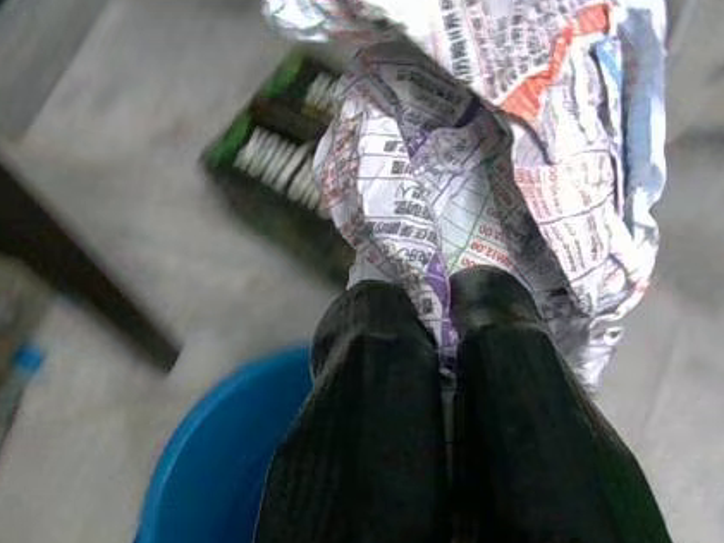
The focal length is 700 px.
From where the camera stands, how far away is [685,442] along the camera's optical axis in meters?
0.683

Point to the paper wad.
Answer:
(482, 109)

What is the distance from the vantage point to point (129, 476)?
28.43 inches

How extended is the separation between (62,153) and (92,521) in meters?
0.454

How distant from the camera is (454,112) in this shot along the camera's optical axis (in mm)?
106

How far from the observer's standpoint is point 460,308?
0.281ft

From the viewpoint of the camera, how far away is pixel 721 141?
0.830m

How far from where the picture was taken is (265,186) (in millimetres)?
691

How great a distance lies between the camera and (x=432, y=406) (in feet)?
0.216

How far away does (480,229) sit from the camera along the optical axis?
106mm

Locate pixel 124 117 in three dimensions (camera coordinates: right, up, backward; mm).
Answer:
(-309, 200, -895)

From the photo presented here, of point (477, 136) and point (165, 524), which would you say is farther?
point (165, 524)

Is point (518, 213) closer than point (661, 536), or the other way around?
point (661, 536)

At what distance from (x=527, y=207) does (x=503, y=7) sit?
0.096 ft

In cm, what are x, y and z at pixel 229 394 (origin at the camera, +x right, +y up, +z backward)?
(-9.7, -9.0, -50.6)

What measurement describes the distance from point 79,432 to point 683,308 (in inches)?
26.20

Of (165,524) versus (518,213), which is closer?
(518,213)

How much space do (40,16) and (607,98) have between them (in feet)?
3.461
